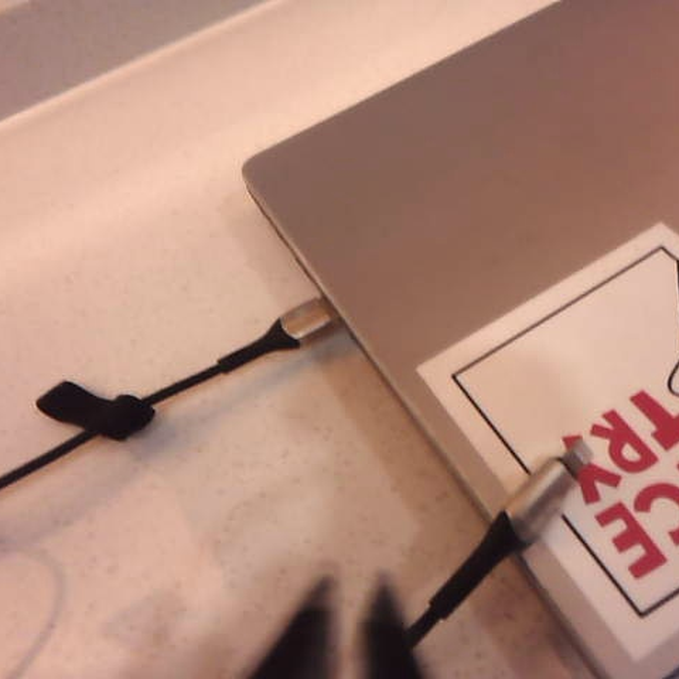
I need to line up with the plug @ [311, 318]. How far sideways? -> 26 mm left
Is the sticker @ [657, 453] on the left or right of the gripper as seen in the photo? -> Right
What forward distance along the tool axis separates the fingertips from the plug @ [311, 318]? -> 126 mm
At what distance from the camera does the sticker @ [657, 453] appear? -> 157 mm
